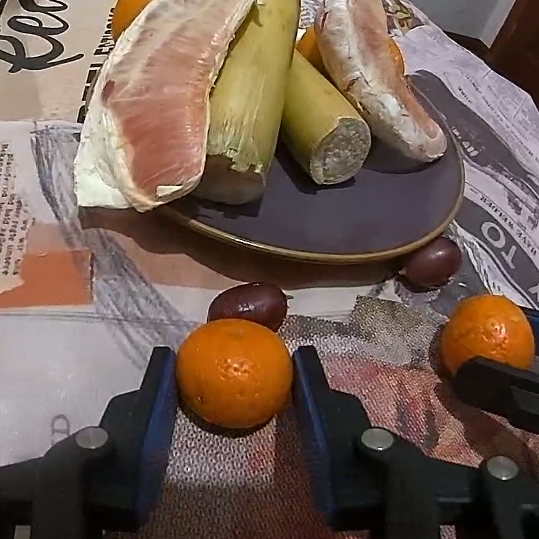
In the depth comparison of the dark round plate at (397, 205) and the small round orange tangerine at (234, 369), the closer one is the small round orange tangerine.
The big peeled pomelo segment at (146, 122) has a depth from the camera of 5 inches.
